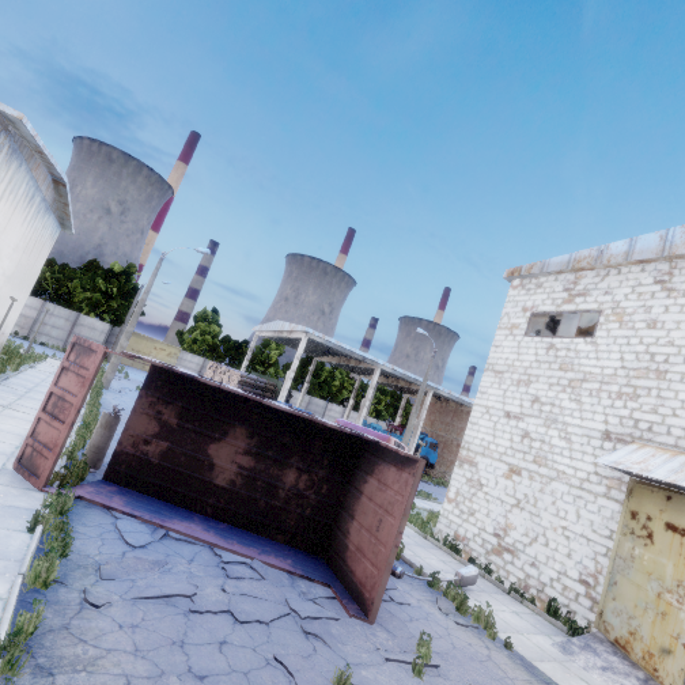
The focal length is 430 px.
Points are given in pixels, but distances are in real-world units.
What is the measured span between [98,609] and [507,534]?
39.4ft

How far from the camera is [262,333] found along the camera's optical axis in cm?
4270

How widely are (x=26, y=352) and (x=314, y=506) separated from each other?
88.2ft

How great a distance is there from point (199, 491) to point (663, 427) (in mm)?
12064

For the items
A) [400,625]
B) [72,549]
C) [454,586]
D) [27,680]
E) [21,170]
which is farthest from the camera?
[21,170]

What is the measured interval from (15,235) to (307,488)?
17.2m

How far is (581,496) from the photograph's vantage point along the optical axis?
40.2 feet

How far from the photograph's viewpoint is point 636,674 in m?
9.01

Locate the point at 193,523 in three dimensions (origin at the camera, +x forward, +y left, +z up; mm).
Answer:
(9700, 3196, -3976)

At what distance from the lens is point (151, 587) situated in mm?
6860

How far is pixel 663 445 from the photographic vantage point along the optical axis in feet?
35.8

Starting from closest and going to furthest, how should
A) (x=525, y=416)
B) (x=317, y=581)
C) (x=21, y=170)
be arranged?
(x=317, y=581) → (x=525, y=416) → (x=21, y=170)

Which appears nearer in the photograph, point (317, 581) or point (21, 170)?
point (317, 581)

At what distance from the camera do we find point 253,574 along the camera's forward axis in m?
8.39

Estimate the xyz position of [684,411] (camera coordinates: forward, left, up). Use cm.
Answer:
(1078, -901, -182)

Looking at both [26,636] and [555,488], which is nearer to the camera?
[26,636]

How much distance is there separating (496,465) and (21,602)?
1354 centimetres

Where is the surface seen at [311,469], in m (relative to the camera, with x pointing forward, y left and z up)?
(10.51, 0.69, -3.08)

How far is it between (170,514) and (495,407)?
11645mm

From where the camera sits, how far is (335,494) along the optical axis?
409 inches

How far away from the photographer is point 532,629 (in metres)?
10.3

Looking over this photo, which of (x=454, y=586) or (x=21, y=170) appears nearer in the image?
(x=454, y=586)

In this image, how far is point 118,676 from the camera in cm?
492
